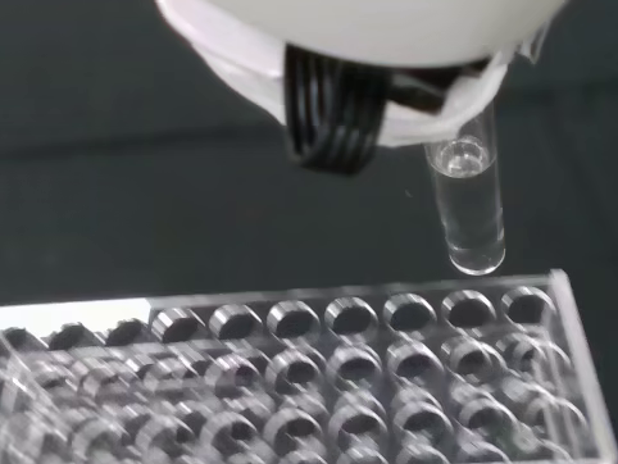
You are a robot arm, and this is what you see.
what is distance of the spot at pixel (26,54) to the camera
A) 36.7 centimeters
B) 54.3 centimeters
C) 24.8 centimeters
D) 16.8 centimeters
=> B) 54.3 centimeters
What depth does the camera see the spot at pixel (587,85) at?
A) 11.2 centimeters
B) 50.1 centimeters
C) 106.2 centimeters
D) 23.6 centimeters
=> B) 50.1 centimeters
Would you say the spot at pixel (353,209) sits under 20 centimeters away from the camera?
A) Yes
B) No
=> B) No
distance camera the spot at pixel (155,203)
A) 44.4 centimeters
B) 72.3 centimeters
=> A) 44.4 centimeters
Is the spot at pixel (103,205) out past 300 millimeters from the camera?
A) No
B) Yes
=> B) Yes
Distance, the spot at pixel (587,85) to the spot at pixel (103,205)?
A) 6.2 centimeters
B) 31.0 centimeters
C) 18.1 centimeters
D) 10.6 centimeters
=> B) 31.0 centimeters
